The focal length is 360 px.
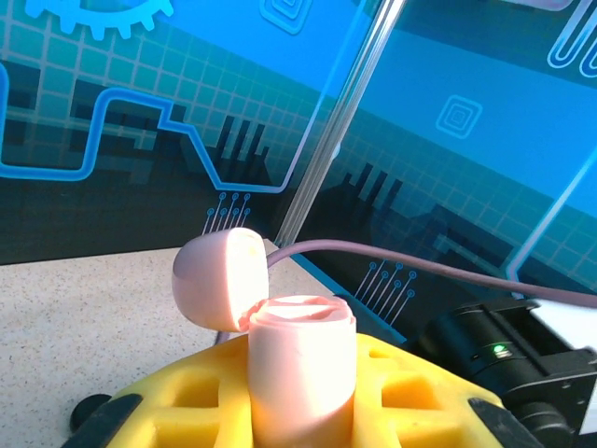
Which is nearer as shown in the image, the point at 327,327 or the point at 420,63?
the point at 327,327

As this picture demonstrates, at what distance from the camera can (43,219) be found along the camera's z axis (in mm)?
543

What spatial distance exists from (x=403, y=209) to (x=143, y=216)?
0.553 m

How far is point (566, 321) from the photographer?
21.4 cm

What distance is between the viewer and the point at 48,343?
0.451m

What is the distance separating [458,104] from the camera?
74.9cm

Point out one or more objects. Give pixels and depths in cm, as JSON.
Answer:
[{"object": "pale pink charging case", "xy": [300, 369], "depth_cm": 5.8}]

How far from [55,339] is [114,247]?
0.226m

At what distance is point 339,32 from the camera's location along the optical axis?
775 millimetres

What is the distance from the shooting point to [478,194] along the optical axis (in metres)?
0.733

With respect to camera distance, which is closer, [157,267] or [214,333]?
[214,333]

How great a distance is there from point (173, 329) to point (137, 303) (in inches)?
2.91

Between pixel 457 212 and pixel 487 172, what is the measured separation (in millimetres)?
98

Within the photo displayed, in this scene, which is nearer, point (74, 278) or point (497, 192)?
point (74, 278)

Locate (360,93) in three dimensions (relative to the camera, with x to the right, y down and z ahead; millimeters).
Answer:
(150, -314, 878)

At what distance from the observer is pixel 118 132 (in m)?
0.558

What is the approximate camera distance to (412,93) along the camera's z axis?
2.646 ft

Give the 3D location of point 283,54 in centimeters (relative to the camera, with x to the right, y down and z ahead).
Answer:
(-3.0, -32.9, 70.6)
